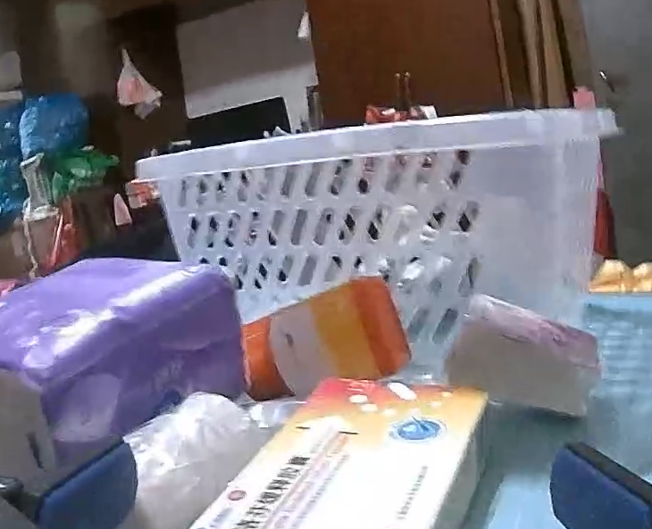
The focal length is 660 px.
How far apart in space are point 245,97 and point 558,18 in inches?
65.49

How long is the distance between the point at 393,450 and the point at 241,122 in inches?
125.10

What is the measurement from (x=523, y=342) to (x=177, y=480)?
143 mm

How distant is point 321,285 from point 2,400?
0.202 meters

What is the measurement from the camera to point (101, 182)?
324.0cm

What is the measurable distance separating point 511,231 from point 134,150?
10.821ft

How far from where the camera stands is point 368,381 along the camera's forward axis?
0.867ft

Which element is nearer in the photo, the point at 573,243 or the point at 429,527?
the point at 429,527

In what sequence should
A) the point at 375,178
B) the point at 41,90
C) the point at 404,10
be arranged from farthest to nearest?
the point at 41,90 → the point at 404,10 → the point at 375,178

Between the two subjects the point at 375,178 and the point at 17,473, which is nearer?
the point at 17,473

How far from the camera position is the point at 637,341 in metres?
0.342

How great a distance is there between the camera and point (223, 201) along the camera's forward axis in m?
0.391

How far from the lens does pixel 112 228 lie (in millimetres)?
3267

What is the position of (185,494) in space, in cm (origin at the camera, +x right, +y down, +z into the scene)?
(-4.4, 7.1, 19.6)

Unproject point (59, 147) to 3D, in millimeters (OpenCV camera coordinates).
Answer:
(-1352, -600, 3168)

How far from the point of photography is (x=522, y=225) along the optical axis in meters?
0.307

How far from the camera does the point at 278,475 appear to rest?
0.669 ft

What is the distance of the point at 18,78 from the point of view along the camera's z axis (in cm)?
358.6

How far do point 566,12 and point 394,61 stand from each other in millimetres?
814

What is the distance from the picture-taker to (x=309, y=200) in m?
0.357

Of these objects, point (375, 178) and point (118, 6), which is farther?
point (118, 6)

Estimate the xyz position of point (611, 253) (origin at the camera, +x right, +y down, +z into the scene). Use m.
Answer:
(1.176, -0.051, 2.584)

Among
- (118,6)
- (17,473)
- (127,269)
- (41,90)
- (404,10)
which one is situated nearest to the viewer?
(17,473)
